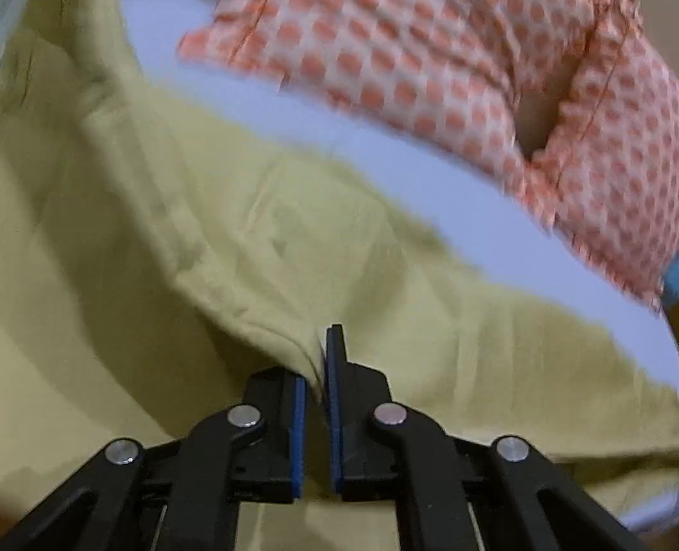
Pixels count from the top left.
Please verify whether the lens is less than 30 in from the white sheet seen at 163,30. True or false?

true

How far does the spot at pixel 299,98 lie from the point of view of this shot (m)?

0.379 m

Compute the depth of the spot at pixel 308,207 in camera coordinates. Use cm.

21.8 cm

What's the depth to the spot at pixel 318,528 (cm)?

13.0 cm

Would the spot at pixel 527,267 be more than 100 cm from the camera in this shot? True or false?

false

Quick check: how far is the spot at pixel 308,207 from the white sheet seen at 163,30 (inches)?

12.3 in

